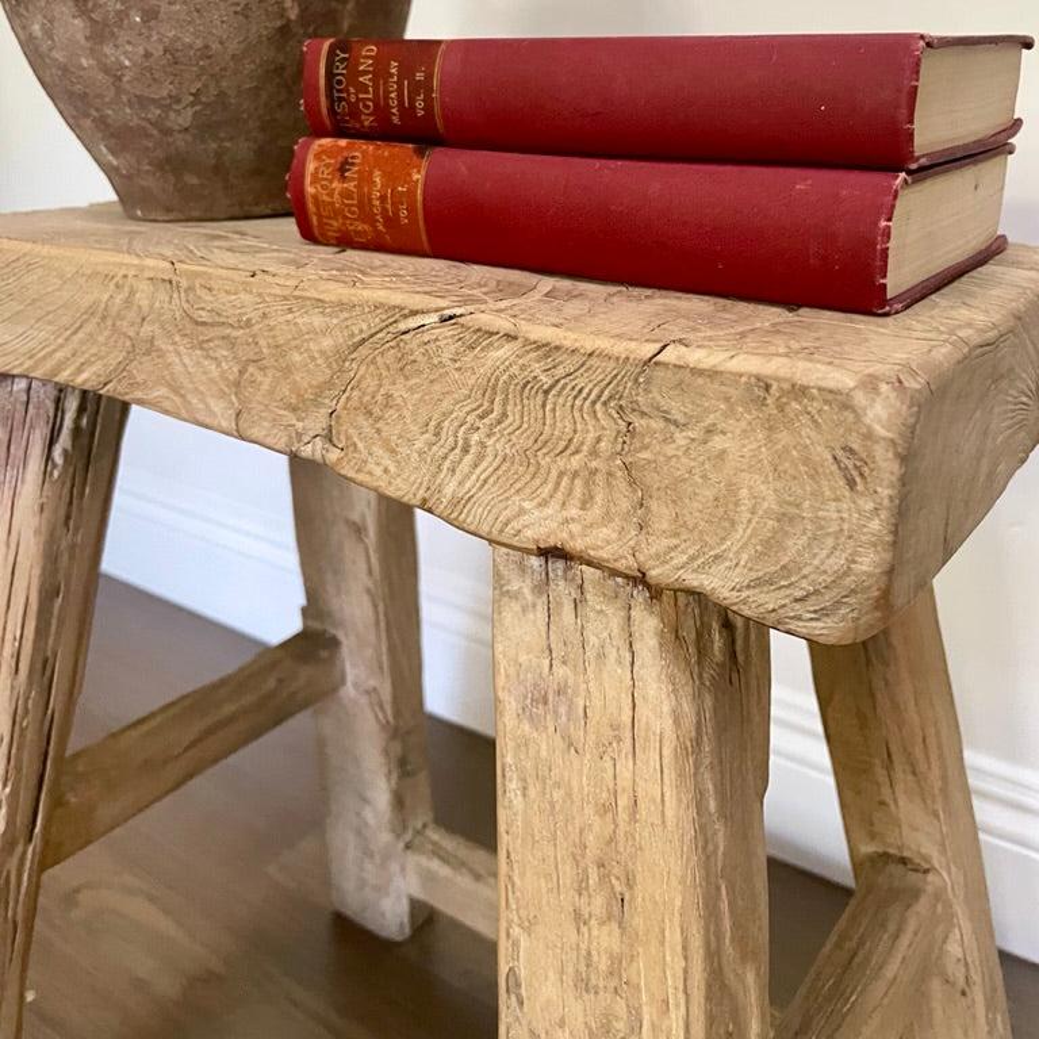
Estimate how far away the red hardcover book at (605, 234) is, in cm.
45.7
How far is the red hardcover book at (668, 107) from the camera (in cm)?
44.6
